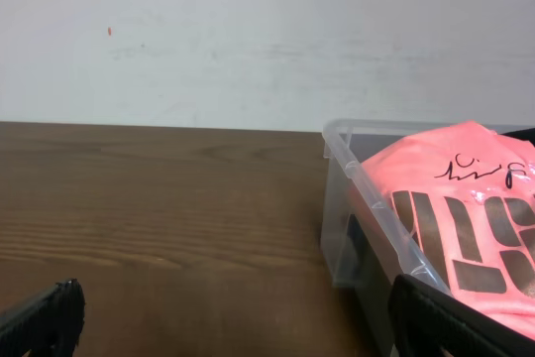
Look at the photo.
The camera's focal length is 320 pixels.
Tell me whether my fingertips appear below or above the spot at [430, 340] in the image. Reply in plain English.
The fingertips appear above the spot at [430, 340] in the image.
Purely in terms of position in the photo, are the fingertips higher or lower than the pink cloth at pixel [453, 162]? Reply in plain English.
The fingertips are lower in the photo.
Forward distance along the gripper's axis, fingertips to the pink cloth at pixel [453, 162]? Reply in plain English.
Ignoring sideways offset, the pink cloth is ahead of the fingertips along the gripper's axis by 0.12 metres.
